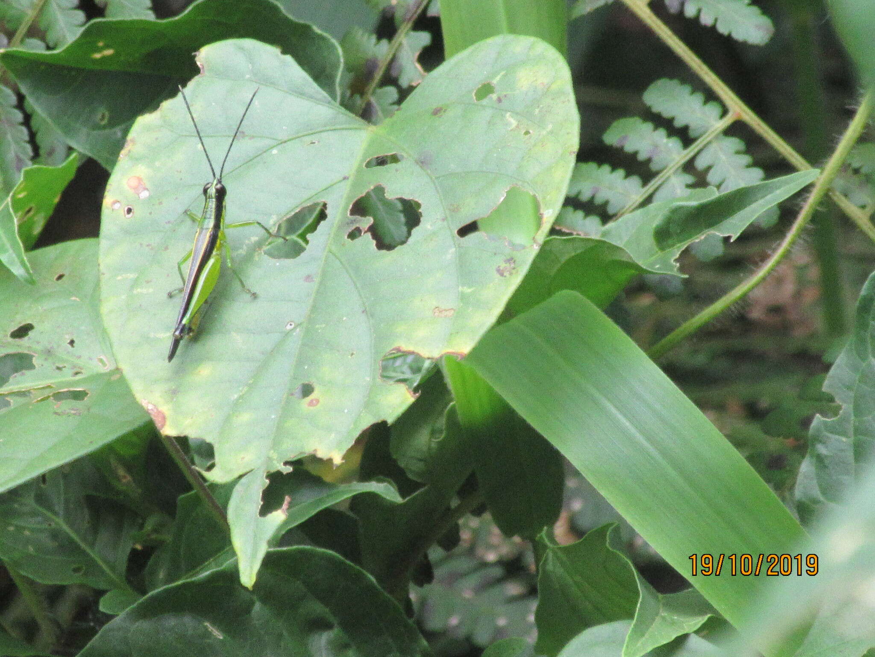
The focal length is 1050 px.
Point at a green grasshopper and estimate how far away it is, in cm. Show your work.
Location: (207, 242)
Opposite edges: (170, 360), (256, 89)
Span in pixels = sqrt((256 - 170)**2 + (360 - 89)**2) = 284 px
True span ~ 3.6 cm
Depth = focal length * true span / span in pixels = 1050 * 3.6 / 284 = 13.3 cm
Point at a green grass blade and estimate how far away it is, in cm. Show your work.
Location: (635, 442)
Opposite edges: (512, 321), (764, 581)
Span in pixels = sqrt((764 - 512)**2 + (581 - 321)**2) = 362 px
True span ~ 4.3 cm
Depth = focal length * true span / span in pixels = 1050 * 4.3 / 362 = 12.5 cm
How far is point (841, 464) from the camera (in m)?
0.13
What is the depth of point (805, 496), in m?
0.13
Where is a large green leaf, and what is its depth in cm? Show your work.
Location: (339, 275)
Opposite edges: (129, 377), (566, 79)
Span in pixels = sqrt((566 - 129)**2 + (377 - 79)**2) = 529 px
True span ~ 6.6 cm
Depth = focal length * true span / span in pixels = 1050 * 6.6 / 529 = 13.1 cm
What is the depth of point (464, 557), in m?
0.19
